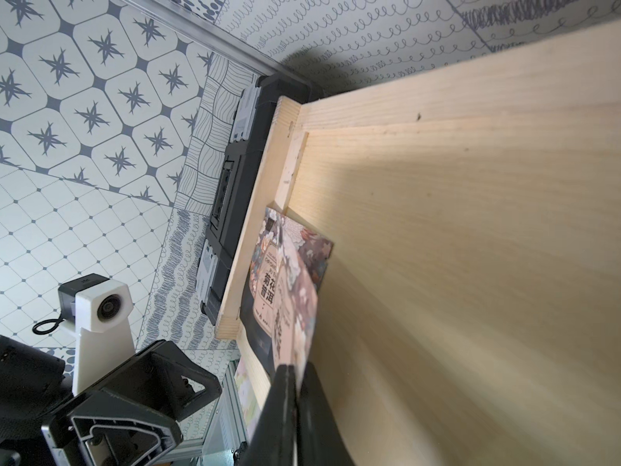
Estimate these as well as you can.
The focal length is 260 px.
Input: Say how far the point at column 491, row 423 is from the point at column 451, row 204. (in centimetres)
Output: 5.6 centimetres
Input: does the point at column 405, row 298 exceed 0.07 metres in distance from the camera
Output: yes
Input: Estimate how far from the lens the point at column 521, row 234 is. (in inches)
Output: 2.8 inches
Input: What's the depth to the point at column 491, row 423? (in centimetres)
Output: 6.8 centimetres
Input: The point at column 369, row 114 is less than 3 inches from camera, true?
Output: no
